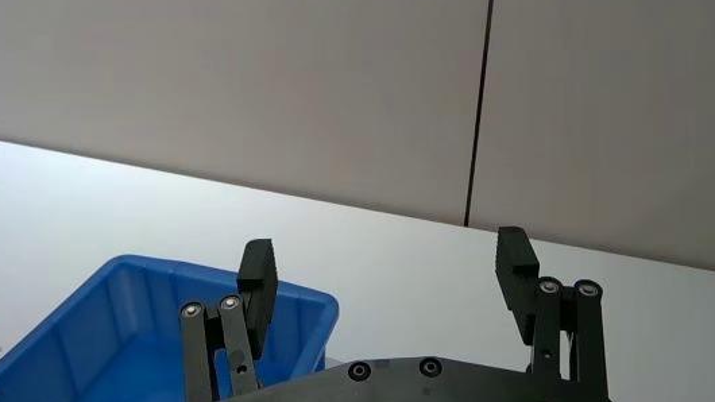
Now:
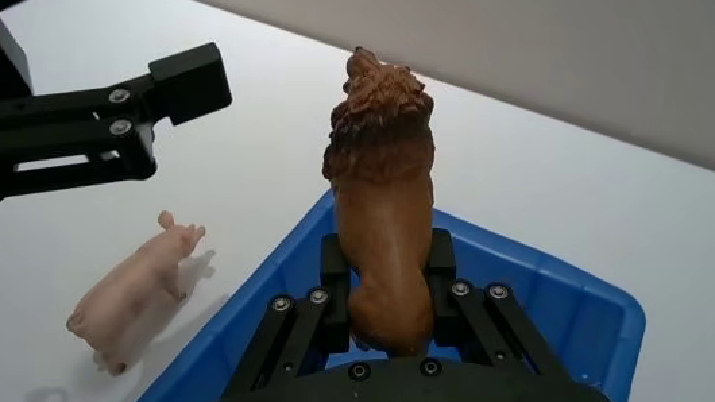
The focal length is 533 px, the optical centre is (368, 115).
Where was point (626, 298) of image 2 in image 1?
[327, 297]
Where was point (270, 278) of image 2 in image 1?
[45, 335]
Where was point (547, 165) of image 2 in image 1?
[308, 234]
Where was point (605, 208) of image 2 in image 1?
[350, 258]
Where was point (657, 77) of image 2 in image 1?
[380, 156]
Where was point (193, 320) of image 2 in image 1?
out of view
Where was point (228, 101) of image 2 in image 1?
out of view
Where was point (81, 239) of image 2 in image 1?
out of view
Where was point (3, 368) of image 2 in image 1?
out of view
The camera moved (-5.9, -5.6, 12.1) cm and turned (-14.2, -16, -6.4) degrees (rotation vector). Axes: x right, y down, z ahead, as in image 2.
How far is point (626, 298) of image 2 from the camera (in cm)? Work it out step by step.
Same point in image 1: (327, 297)
Lens distortion: small
Without the rotation = (327, 297) rotated by (14.2, 16, 6.4) degrees = (464, 162)
Shift in x = 464 - 626 = -162 px
Pixels from centre = 464 - 368 = 96 px
Depth = (focal length * move right - pixels from centre * move ahead) / shift = (533 * (-5.9) - 96 * 12.1) / (-162) = (-3144.7 - 1161.6) / (-162) = -4306.3 / (-162) = 26.6 cm
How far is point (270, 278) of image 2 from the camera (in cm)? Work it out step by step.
Same point in image 1: (45, 335)
Lens distortion: small
Without the rotation = (45, 335) rotated by (14.2, 16, 6.4) degrees = (223, 153)
Shift in y = 153 - 278 = -125 px
Pixels from centre = 153 - 115 = 38 px
Depth = (focal length * move down - pixels from centre * move ahead) / shift = (533 * (-5.6) - 38 * 12.1) / (-125) = (-2984.8 - 459.8) / (-125) = -3444.6 / (-125) = 27.6 cm
